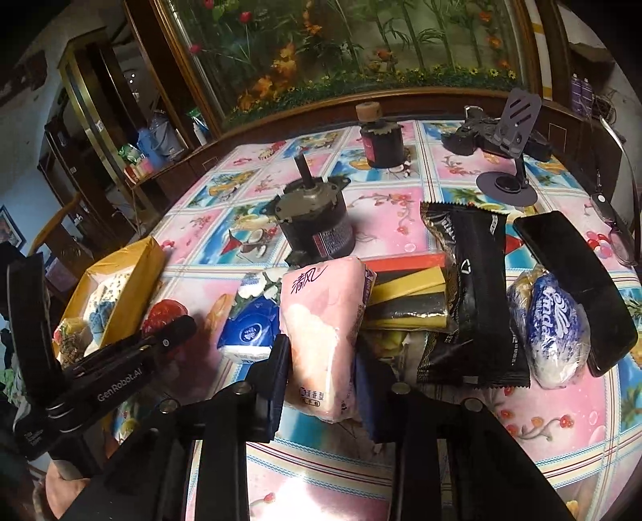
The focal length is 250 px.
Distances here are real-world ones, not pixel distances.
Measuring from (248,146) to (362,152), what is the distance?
0.370 meters

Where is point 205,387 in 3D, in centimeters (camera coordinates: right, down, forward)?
(-8.9, 8.8, 16.8)

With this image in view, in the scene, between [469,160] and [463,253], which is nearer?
[463,253]

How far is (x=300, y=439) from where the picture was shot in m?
0.126

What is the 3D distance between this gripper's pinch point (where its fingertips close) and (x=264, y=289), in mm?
74

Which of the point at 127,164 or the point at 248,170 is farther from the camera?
the point at 127,164

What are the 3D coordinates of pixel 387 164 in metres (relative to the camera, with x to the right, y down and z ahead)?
(0.097, -0.155, 0.304)

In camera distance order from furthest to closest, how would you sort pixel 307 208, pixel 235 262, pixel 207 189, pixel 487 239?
pixel 207 189
pixel 235 262
pixel 307 208
pixel 487 239

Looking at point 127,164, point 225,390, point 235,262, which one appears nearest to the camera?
point 225,390

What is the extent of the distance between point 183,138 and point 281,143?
1270mm

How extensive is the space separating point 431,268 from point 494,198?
16.7cm

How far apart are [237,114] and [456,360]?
1575mm

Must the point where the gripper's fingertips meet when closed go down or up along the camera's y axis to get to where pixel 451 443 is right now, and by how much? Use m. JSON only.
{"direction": "down", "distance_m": 0.019}

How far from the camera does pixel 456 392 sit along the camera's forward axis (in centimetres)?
11.6

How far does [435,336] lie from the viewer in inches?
4.99

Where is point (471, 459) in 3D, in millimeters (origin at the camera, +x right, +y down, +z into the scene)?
(42, 50, 43)

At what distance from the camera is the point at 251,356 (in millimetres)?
156

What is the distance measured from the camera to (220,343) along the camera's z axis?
16.6cm

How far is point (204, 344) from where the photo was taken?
0.198 m

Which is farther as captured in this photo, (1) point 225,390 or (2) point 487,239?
(2) point 487,239

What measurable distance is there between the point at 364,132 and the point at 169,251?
345 millimetres

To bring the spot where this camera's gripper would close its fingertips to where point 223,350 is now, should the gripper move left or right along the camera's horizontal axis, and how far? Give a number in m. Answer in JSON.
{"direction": "left", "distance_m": 0.069}

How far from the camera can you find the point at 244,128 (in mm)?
1177

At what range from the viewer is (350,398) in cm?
9.7

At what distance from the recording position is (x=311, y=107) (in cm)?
100.2

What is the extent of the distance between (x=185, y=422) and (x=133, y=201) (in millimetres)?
2497

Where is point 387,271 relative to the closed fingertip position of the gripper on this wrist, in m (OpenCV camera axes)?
(0.046, -0.040, 0.029)
